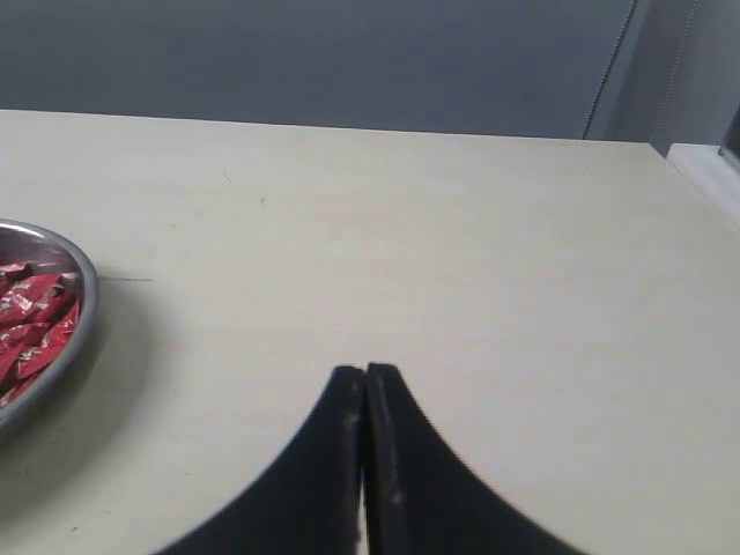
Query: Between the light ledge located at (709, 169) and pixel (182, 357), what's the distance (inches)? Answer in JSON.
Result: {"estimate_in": 22.5}
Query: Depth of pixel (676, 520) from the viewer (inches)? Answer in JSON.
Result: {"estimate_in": 11.5}
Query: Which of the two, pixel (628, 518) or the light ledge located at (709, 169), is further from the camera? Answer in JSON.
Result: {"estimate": "light ledge located at (709, 169)"}
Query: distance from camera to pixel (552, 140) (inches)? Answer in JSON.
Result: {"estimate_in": 26.7}
